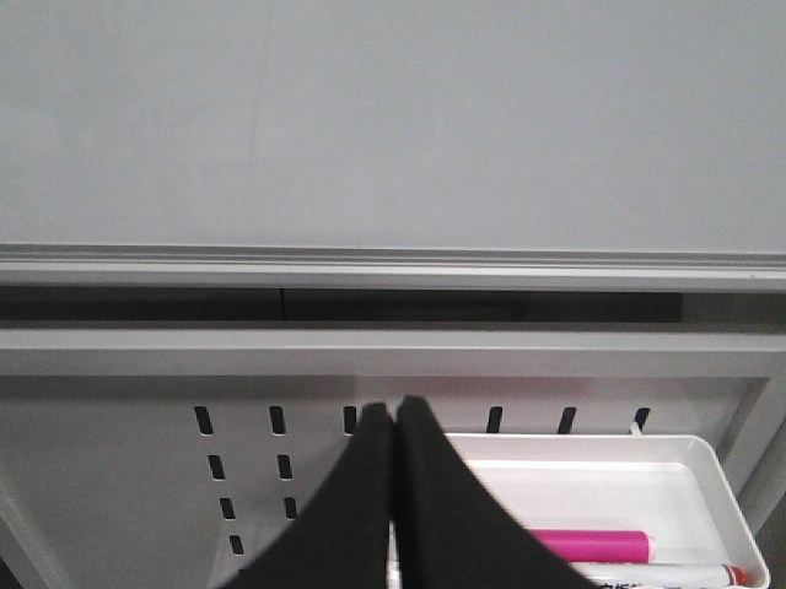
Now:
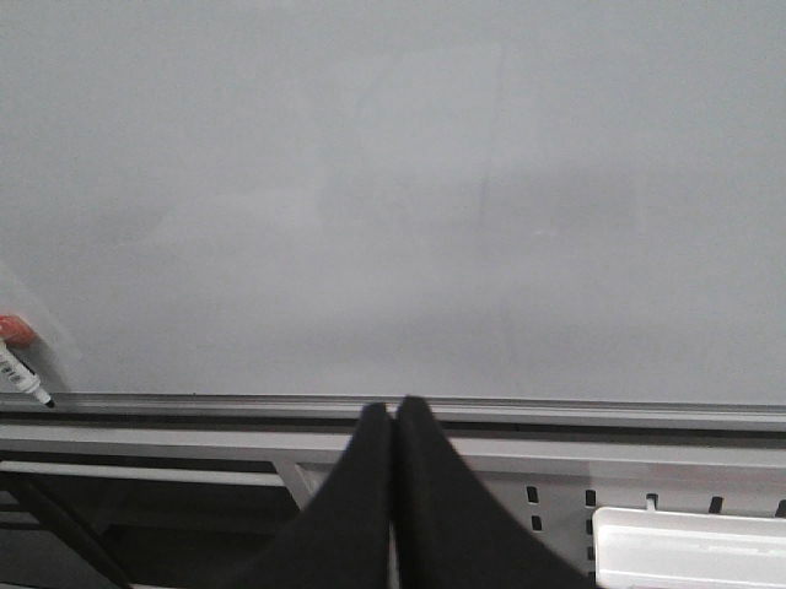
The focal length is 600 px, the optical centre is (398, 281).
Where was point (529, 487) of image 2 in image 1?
[274, 408]
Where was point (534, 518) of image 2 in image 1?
[281, 458]
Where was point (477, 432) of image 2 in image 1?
[200, 315]
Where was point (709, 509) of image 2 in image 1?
[487, 427]
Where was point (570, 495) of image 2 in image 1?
[328, 416]
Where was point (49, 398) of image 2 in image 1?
out of view
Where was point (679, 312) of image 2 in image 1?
[463, 92]
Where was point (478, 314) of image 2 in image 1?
[186, 79]
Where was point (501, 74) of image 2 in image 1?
out of view
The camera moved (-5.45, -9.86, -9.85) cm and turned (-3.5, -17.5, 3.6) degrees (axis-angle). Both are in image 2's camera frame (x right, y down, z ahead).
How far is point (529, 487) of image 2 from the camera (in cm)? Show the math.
Match in image 1: (274, 408)
Lens distortion: small
Corrected for the turn = (274, 408) rotated by (3.5, 17.5, -3.6) degrees = (466, 370)
Disparity in y = 370 - 487 = -117 px
Pixels from centre = 370 - 281 = 89 px
Depth = (focal length × move down - pixels from centre × move ahead) / disparity = (600 × (-9.86) - 89 × (-9.85)) / (-117) = (-5916 - (-876.65)) / (-117) = -5039.35 / (-117) = 43.1 cm
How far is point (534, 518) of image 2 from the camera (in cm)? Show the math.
Match in image 1: (281, 458)
Lens distortion: small
Corrected for the turn = (281, 458) rotated by (3.5, 17.5, -3.6) degrees = (476, 418)
Disparity in y = 418 - 518 = -100 px
Pixels from centre = 418 - 281 = 137 px
Depth = (focal length × move down - pixels from centre × move ahead) / disparity = (600 × (-9.86) - 137 × (-9.85)) / (-100) = (-5916 - (-1349.45)) / (-100) = -4566.55 / (-100) = 45.7 cm
